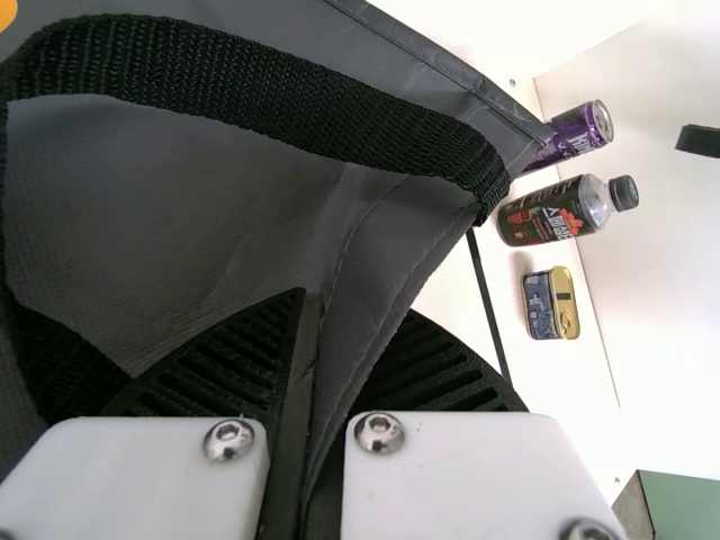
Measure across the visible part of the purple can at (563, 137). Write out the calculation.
True size: about 5.4 cm
Edge pixels: (556, 116), (571, 157)
Size in pixels = sqrt((571 - 556)^2 + (157 - 116)^2) = 44 px
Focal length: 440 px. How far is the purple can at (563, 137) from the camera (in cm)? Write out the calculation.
Distance from the camera = focal length * true size / size in pixels = 440 * 5.4 / 44 = 54.0 cm
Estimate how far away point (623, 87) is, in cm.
66.9
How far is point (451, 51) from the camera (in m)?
0.604
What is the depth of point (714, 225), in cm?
60.3
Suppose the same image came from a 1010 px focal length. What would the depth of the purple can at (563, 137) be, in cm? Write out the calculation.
Distance from the camera = focal length * true size / size in pixels = 1010 * 5.4 / 44 = 124.0 cm
